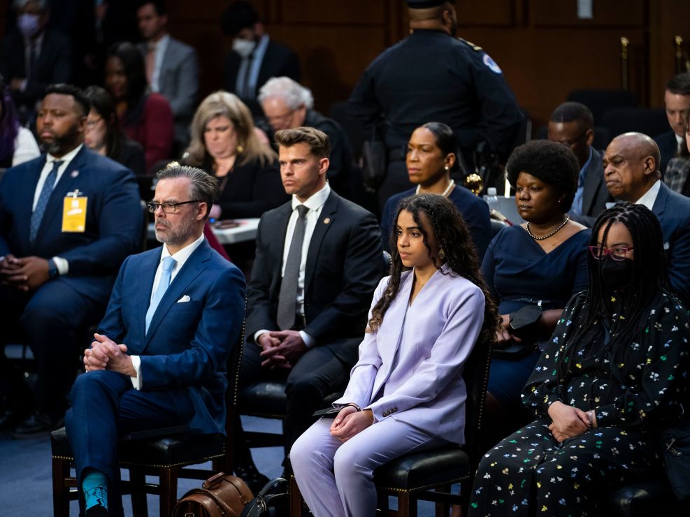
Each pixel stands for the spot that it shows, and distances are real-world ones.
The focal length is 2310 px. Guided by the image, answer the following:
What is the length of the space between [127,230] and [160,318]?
9.68 ft

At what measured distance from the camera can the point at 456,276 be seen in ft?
23.9

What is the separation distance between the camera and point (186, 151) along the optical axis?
43.4 ft

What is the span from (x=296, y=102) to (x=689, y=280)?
497 centimetres

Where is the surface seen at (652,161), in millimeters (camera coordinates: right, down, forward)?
(1185, -373, 8878)

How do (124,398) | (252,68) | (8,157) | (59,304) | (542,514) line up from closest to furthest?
(542,514)
(124,398)
(59,304)
(8,157)
(252,68)

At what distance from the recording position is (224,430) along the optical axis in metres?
7.73

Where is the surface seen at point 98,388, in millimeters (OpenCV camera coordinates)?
(-787, 416, 7359)

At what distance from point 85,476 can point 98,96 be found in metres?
5.75

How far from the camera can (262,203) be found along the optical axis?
12502 millimetres

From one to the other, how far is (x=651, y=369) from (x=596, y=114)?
9250 mm

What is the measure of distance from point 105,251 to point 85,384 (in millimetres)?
3284

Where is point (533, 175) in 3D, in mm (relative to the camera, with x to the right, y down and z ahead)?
(660, -290, 8060)

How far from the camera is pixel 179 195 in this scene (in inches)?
315

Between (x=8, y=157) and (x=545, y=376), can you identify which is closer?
(x=545, y=376)

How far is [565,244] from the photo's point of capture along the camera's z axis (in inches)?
314

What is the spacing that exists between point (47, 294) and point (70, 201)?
1.70 feet

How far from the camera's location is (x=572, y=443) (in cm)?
649

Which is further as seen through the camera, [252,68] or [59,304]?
[252,68]

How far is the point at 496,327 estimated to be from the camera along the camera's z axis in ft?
23.7

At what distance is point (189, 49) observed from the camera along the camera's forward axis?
17.4 m

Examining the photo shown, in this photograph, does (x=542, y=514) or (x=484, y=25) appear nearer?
(x=542, y=514)

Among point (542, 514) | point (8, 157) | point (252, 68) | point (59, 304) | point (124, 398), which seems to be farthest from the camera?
point (252, 68)
